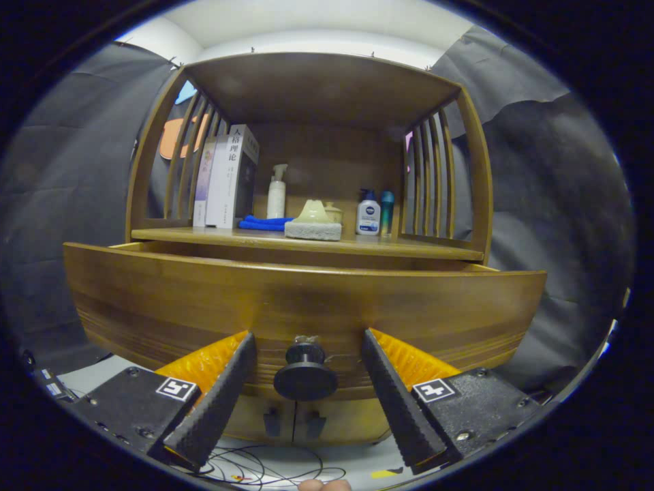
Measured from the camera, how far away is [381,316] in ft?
0.48

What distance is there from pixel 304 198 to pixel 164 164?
0.84m

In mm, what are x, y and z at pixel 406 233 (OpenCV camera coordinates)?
(217, -38, 572)

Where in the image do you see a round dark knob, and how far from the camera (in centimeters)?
(305, 372), 9.9 centimeters

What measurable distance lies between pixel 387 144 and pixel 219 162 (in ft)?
1.56

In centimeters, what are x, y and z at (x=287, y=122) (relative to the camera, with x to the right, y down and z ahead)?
(-10.8, -41.5, 53.9)

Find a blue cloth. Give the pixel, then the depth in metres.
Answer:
(265,223), 0.436 metres

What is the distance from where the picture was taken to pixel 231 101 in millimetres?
395

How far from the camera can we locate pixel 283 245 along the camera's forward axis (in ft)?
0.82

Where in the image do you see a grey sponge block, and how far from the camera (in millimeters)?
(313, 230), 262 millimeters

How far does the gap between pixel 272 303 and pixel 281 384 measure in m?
0.06

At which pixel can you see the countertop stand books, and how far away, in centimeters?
(229, 177), 40.3 centimeters

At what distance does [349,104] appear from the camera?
1.408 ft

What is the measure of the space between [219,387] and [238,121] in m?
0.70

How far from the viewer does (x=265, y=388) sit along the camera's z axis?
14.1 centimetres

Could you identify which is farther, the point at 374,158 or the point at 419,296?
the point at 374,158

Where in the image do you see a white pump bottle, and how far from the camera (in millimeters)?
(276, 195), 519 millimeters

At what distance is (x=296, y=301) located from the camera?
0.14 m

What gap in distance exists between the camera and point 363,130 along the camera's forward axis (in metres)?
0.57

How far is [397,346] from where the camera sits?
0.12m

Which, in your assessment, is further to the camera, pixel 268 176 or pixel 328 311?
pixel 268 176

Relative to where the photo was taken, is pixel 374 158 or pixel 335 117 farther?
pixel 374 158
